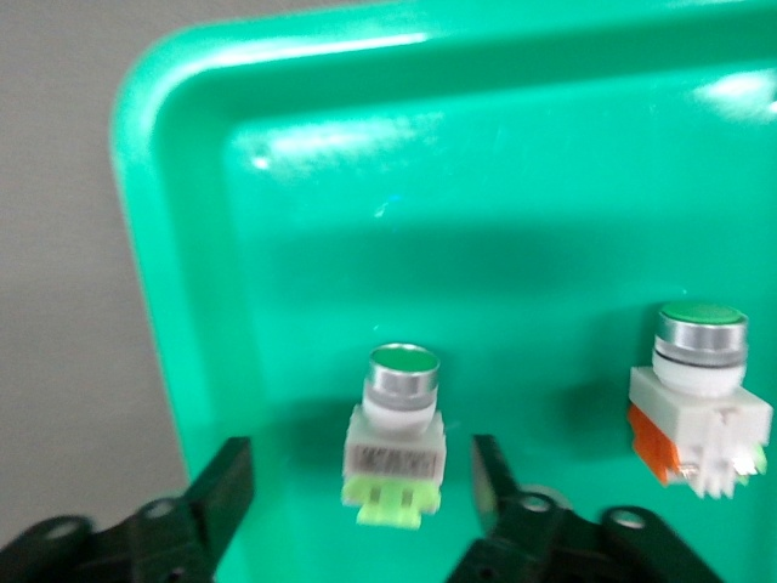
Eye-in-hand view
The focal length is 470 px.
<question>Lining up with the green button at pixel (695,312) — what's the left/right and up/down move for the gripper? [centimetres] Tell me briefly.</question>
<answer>Approximately 11.8 centimetres to the right and 5.6 centimetres up.</answer>
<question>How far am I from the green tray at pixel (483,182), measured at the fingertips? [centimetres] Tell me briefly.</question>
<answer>approx 11.3 centimetres</answer>
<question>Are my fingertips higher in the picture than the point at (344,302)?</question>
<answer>No.</answer>
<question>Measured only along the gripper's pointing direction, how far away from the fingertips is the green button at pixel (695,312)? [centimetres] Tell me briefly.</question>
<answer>Still 0.7 centimetres.</answer>
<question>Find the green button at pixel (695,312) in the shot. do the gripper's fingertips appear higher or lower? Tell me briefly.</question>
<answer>In the shot, the gripper's fingertips appear lower than the green button at pixel (695,312).</answer>
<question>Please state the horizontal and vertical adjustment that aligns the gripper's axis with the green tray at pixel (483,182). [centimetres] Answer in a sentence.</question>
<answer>To center the green tray at pixel (483,182) on the tool axis, the gripper moves 4.4 centimetres to the right and 10.3 centimetres up.</answer>
